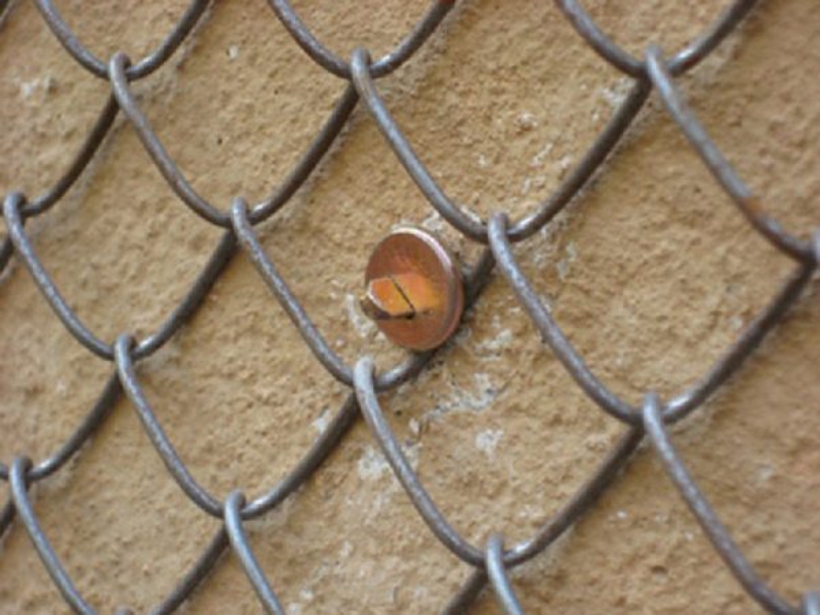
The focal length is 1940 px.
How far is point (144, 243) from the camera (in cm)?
43.4
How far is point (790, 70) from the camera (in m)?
0.35
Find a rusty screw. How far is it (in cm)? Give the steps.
Pixel: (413, 290)
Opposite edges: (399, 230), (427, 349)
Size in pixels = sqrt((427 - 399)**2 + (349 - 230)**2) = 122 px
Real size ~ 2.4 cm
Depth = focal length * real size / size in pixels = 1940 * 2.4 / 122 = 38.2 cm
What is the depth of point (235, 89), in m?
0.42
